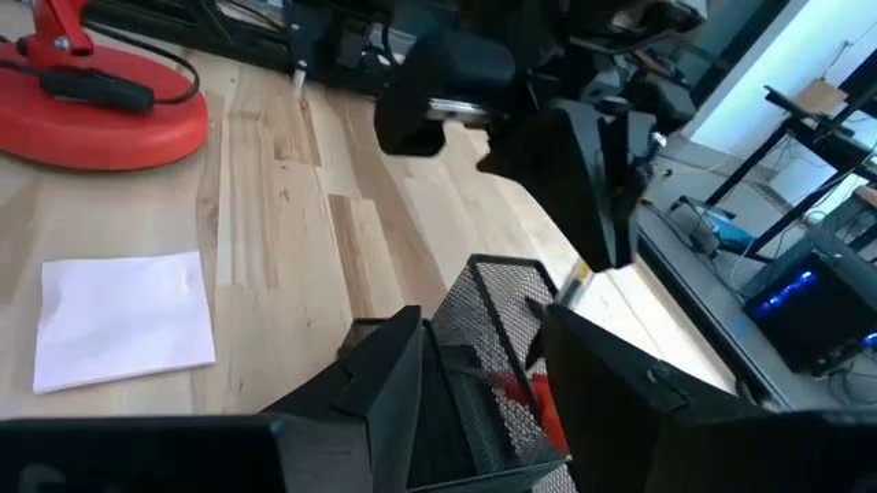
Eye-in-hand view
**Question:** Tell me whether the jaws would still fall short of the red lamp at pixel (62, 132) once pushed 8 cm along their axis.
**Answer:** yes

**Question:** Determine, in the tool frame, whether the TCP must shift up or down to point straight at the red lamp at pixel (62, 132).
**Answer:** up

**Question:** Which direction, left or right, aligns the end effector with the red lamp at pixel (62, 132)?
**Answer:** left

